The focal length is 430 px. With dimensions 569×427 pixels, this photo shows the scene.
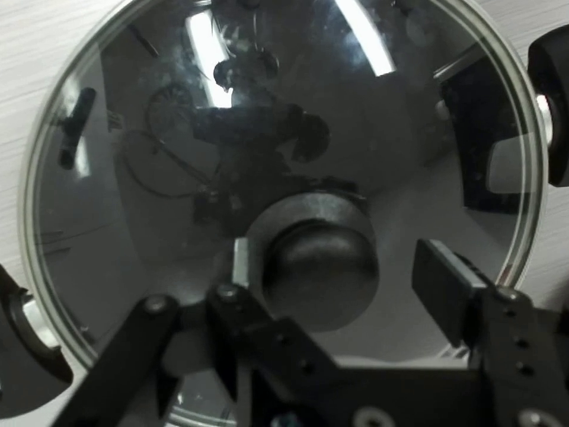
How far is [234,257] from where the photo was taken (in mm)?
149

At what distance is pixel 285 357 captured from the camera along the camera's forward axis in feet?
0.299

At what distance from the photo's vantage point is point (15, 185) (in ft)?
0.959

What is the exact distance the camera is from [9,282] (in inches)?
8.58

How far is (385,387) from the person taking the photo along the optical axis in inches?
3.59

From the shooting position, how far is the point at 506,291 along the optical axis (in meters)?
0.130

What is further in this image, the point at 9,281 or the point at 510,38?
the point at 510,38

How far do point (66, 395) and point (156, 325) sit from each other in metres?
0.311

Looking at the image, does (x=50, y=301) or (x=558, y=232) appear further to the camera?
(x=558, y=232)

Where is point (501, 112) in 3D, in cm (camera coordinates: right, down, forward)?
(9.4, -4.4, 19.6)

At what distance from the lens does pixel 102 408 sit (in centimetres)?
8.0

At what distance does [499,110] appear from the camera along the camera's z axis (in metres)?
0.196

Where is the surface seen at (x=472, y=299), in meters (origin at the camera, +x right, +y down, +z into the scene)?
(0.053, 0.025, 0.129)

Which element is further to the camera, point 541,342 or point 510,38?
point 510,38

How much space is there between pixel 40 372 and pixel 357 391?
208mm

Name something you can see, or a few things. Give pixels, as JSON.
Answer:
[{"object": "lid", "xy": [170, 202]}]

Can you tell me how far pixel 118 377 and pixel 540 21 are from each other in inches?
13.74
